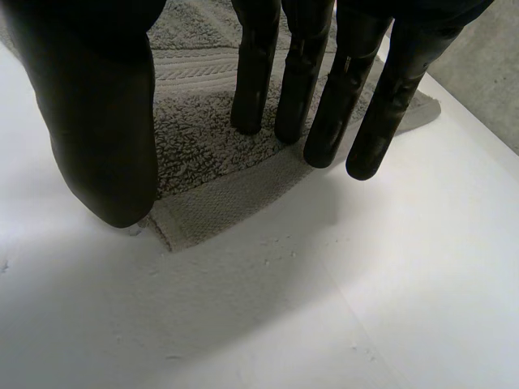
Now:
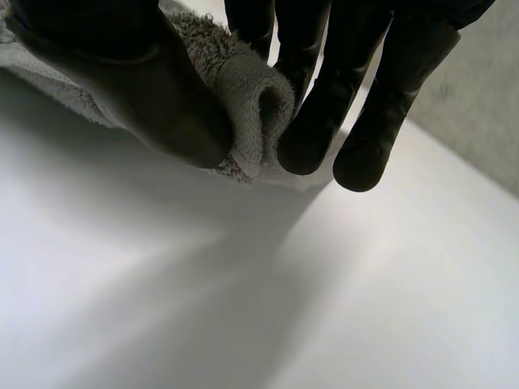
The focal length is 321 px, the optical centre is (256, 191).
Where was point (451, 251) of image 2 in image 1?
out of view
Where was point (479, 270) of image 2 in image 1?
out of view
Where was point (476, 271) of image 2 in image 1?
out of view
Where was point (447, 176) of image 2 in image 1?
out of view
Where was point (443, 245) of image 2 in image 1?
out of view
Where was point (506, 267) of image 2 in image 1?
out of view
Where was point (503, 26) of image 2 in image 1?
out of view
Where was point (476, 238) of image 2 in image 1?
out of view
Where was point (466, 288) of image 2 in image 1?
out of view
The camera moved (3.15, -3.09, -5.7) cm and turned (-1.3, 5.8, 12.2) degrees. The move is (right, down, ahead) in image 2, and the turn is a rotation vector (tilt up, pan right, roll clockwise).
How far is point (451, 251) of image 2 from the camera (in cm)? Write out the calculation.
In image 1: out of view, so can't triangulate
Estimated depth ≈ 36.9 cm
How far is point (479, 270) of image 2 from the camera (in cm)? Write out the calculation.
In image 1: out of view, so can't triangulate
Estimated depth ≈ 35.7 cm
